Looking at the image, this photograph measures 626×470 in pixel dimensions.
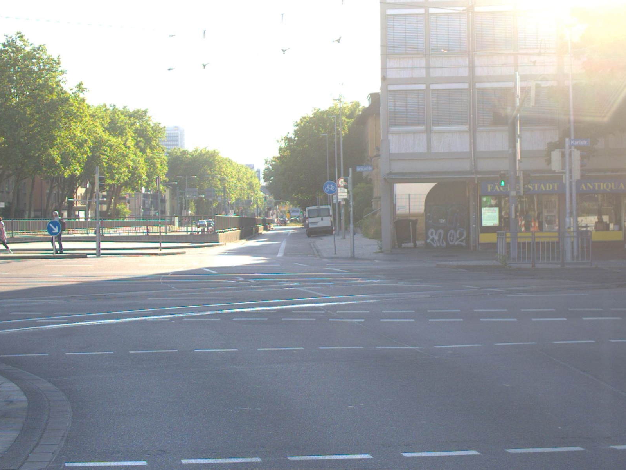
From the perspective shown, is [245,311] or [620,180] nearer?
[245,311]

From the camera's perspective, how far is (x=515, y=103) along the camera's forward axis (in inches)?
2164

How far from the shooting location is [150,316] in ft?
65.2

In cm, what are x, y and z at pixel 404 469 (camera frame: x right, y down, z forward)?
(55, 140, 811)

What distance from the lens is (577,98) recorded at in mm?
52773

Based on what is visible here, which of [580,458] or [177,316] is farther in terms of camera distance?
[177,316]

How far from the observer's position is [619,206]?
61205mm

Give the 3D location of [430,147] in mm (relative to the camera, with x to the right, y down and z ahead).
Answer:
(4830, -3598, 55239)

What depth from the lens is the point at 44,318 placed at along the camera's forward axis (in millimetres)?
19914

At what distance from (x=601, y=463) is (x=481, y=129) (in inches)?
1862

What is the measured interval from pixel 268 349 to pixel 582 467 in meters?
7.29

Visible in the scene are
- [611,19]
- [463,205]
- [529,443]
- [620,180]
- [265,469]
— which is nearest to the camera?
[265,469]

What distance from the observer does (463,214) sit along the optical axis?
2297 inches

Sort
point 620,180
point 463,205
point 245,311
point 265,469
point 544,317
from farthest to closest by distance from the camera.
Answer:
point 463,205 → point 620,180 → point 245,311 → point 544,317 → point 265,469

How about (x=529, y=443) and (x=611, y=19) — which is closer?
(x=529, y=443)

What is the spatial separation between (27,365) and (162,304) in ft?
28.9

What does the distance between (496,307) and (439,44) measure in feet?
116

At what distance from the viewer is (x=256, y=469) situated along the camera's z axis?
8050 millimetres

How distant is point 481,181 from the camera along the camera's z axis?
54988mm

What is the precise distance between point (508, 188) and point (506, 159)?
2.05 m

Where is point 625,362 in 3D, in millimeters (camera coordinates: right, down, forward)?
(3181, 1292, 13685)

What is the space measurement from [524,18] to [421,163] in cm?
718

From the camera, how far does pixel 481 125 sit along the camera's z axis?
5503 centimetres
